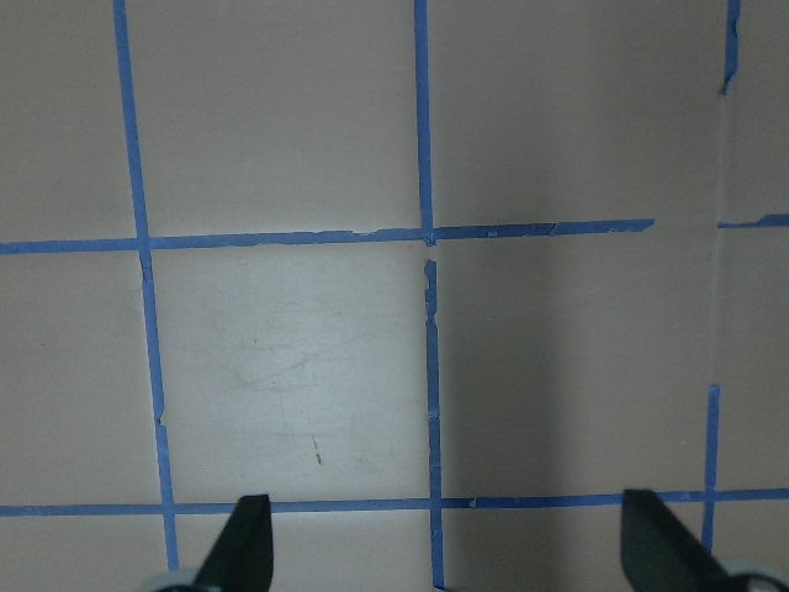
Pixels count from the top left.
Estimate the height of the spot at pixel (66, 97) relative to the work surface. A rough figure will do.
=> 0 mm
